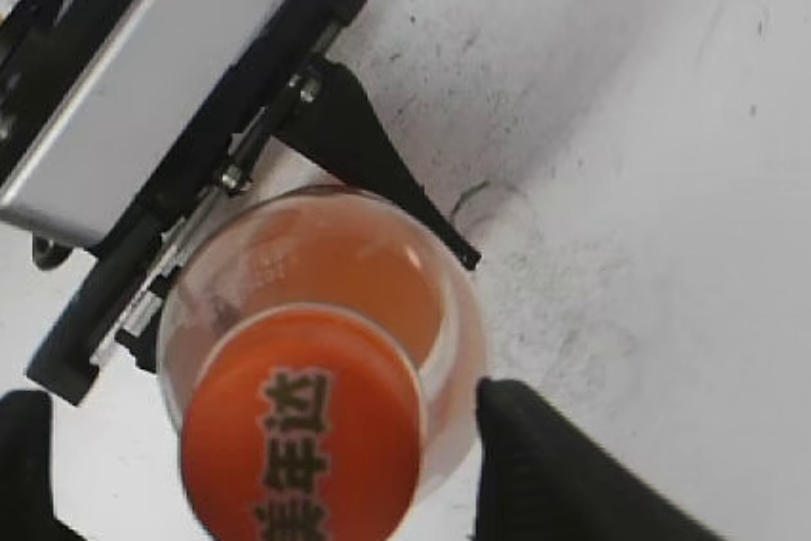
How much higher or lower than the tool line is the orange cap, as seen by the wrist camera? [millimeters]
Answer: up: 12 mm
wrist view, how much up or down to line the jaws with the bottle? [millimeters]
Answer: up: 20 mm
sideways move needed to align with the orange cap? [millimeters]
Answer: right: 4 mm
